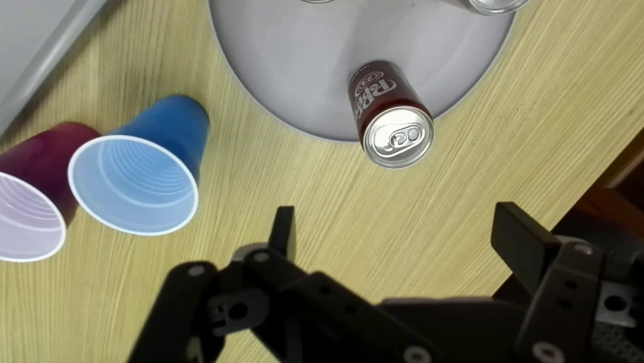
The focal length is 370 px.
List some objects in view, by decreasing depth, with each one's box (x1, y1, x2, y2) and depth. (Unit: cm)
maroon plastic cup: [0, 122, 100, 262], 34.7 cm
round gray tray: [208, 0, 514, 142], 34.3 cm
blue plastic cup: [68, 95, 209, 235], 33.5 cm
dark red soda can: [349, 60, 434, 169], 27.3 cm

